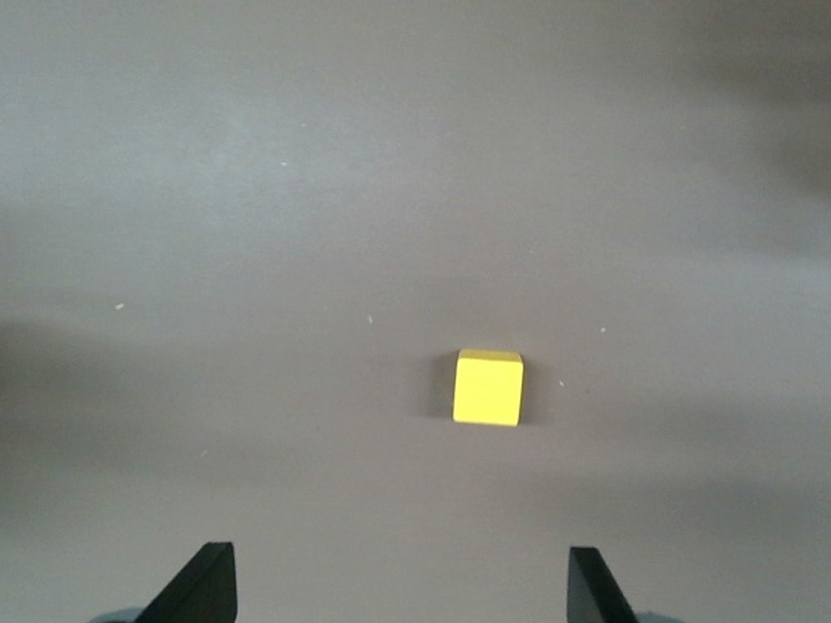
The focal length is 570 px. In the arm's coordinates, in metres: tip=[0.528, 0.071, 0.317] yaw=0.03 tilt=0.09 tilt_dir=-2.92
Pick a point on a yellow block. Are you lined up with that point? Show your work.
Yellow block: pixel (488, 384)
Going straight down, the gripper lands at: (457, 388)
Gap right in the picture ≈ 0.023 m
Gap up in the picture ≈ 0.002 m
Picture right, in the arm's axes = (cos(yaw), sin(yaw)) = (cos(0.03), sin(0.03)) = (1.000, 0.030)
Picture up, in the arm's axes = (-sin(yaw), cos(yaw)) = (-0.030, 1.000)
Move = gap right × picture right + gap up × picture up = 0.023 × (1.000, 0.030) + 0.002 × (-0.030, 1.000) = (0.023, 0.003) m
New position = tip + move = (0.528, 0.071) + (0.023, 0.003) = (0.551, 0.074) m
Distance to move = √(0.023² + 0.003²) = 0.023 m
Lined up (within 0.02 m)? 0.023 ≥ 0.02, so no
